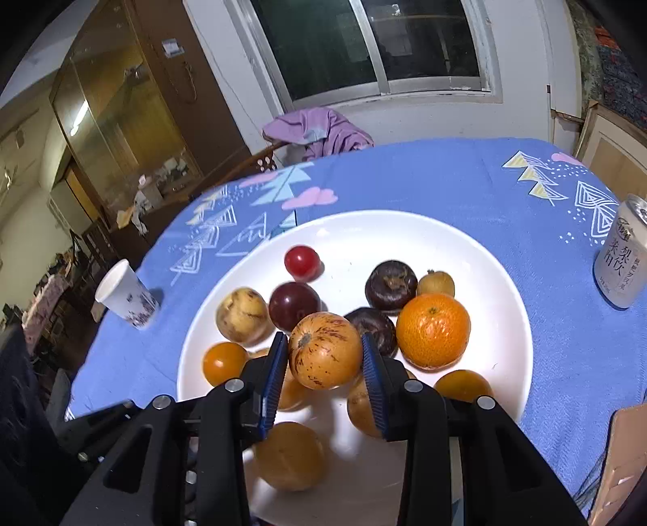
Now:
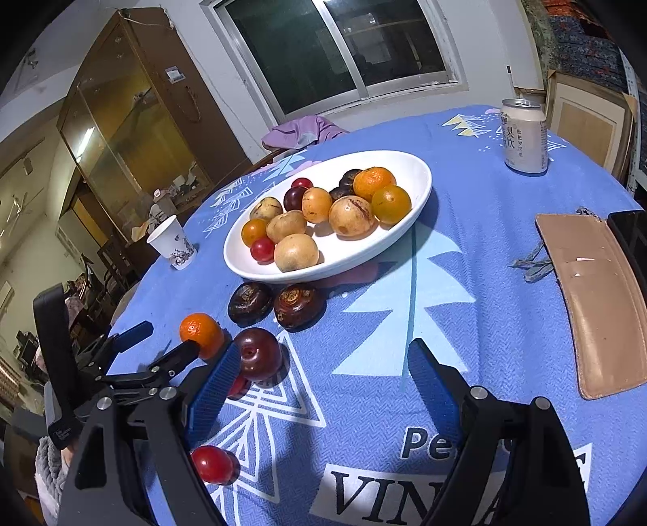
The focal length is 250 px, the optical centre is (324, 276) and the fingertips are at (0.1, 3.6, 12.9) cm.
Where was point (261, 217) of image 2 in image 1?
[231, 336]
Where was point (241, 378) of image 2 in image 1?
out of view
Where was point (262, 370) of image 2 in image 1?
out of view
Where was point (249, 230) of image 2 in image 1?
[213, 367]
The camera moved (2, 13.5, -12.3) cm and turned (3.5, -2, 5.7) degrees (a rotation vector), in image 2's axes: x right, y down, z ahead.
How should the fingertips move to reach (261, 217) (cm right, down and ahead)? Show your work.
Match in image 1: (231, 336)
Lens distortion: small
Corrected for the turn = (231, 336) rotated by (-3.5, 2, -5.7) degrees = (246, 360)
Disparity in y = 360 - 217 = 143 px
Pixels from centre = 360 - 276 = 84 px
Depth = (focal length * move down - pixels from centre * move ahead) / disparity = (250 * 13.5 - 84 * (-12.3)) / 143 = (3375 - (-1033.2)) / 143 = 4408.2 / 143 = 30.8 cm
Right of the camera ≈ -8.2 cm
Down from the camera ≈ -7.5 cm
Offset = (right, down, depth) - fingertips = (-8.2, -7.5, 30.8) - (0.1, 3.6, 12.9) = (-8.3, -11.1, 17.9) cm
Between the fingers? no
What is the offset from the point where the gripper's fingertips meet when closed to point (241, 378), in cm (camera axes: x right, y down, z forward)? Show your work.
Match in image 1: out of view, so can't triangulate
Estimated depth ≈ 17.3 cm
Right of the camera ≈ -6.4 cm
Down from the camera ≈ 7.9 cm
Offset = (right, down, depth) - fingertips = (-6.4, 7.9, 17.3) - (0.1, 3.6, 12.9) = (-6.5, 4.3, 4.4) cm
Between the fingers? no
